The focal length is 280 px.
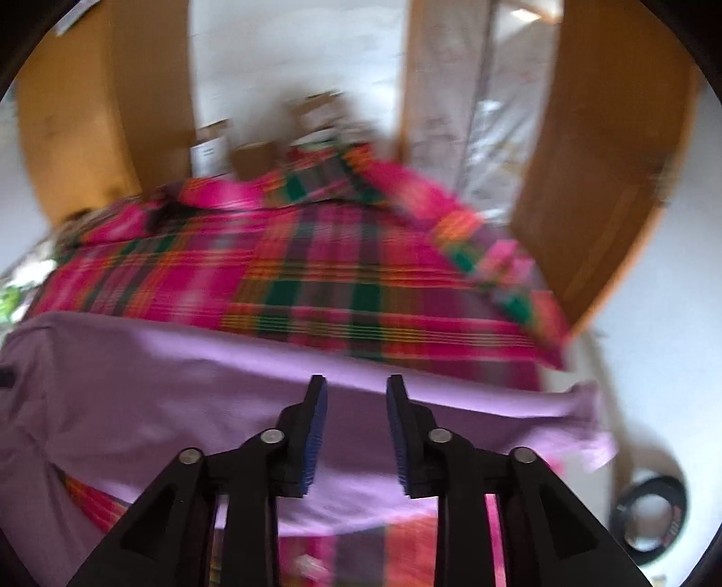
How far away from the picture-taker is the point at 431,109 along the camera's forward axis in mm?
1155

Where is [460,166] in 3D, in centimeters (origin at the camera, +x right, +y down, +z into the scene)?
(59.3, -85.0, 141.4)

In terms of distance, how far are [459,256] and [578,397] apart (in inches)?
7.54

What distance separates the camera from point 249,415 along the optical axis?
17.1cm

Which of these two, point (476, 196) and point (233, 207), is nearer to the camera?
point (233, 207)

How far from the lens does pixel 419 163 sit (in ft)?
4.622

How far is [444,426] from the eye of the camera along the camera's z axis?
6.81 inches

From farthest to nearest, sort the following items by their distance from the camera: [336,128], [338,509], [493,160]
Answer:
[493,160]
[336,128]
[338,509]

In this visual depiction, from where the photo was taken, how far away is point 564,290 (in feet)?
3.054

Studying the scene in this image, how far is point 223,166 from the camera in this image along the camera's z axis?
1038 millimetres

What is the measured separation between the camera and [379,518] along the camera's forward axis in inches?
5.45

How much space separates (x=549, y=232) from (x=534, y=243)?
0.518 feet

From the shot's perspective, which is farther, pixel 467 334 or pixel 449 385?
pixel 467 334

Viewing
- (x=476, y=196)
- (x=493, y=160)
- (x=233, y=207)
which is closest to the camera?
(x=233, y=207)

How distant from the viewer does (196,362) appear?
190 millimetres

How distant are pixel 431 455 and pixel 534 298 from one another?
0.278 m

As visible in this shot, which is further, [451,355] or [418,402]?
[451,355]

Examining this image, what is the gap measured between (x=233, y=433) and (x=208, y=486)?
0.114 meters

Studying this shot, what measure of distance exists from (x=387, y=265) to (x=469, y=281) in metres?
0.090

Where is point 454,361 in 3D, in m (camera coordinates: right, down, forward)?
(0.079, 0.042, 0.223)

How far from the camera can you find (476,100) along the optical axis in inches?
42.66

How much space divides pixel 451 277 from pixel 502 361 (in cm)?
10.7

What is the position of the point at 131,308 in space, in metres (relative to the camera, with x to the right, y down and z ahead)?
(-0.247, -0.003, 0.226)
